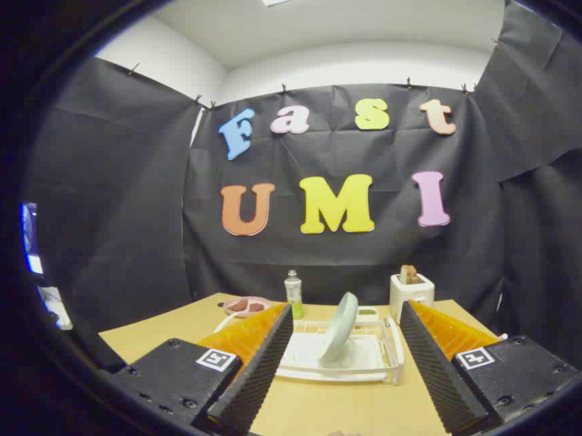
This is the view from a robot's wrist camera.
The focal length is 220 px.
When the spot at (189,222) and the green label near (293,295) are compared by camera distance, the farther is the spot at (189,222).
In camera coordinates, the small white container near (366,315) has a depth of 70 cm.
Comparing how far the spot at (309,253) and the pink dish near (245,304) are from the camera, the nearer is the pink dish near (245,304).
